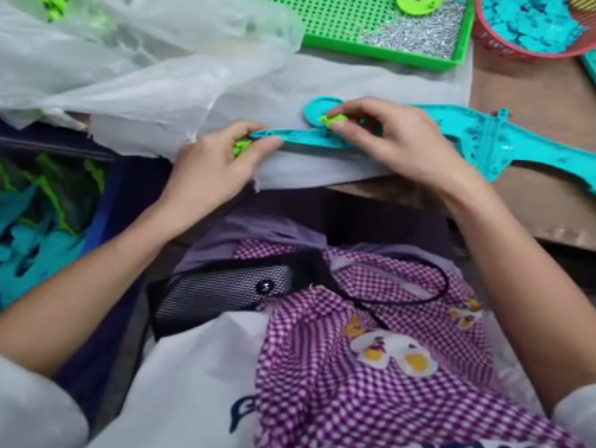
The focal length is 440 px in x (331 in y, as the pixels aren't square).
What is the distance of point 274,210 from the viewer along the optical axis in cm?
52.4

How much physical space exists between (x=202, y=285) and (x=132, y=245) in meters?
0.175

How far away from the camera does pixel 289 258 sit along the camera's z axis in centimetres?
52.4

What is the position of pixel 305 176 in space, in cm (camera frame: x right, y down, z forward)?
(0.7, -5.9, 41.0)

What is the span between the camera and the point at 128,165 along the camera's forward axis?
689mm

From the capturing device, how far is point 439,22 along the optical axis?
0.390m

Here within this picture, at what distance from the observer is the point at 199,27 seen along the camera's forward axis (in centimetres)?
29.4

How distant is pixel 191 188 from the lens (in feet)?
1.158

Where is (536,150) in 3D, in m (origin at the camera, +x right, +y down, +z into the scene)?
(0.229, -0.092, 0.409)

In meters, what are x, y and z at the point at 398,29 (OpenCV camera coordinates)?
(0.100, -0.252, 0.390)

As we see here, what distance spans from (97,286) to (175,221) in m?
0.079

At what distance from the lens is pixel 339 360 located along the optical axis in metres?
0.314

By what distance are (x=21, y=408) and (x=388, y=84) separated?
424mm

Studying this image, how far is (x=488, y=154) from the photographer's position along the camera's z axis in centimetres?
40.4

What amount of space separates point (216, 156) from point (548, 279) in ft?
0.918

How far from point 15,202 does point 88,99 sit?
890 mm

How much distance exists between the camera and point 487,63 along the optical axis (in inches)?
16.05
